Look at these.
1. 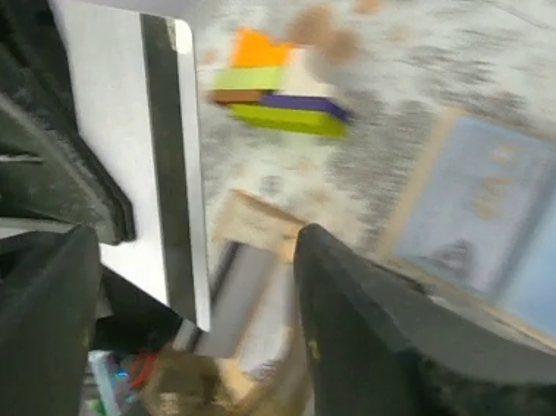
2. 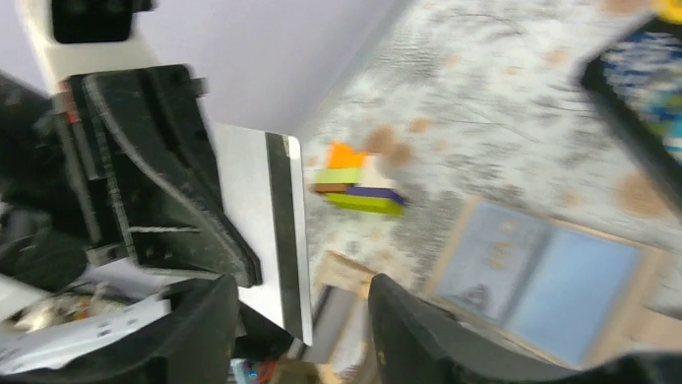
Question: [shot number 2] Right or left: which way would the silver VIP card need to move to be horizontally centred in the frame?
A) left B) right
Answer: A) left

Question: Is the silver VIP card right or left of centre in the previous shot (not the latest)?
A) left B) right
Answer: B) right

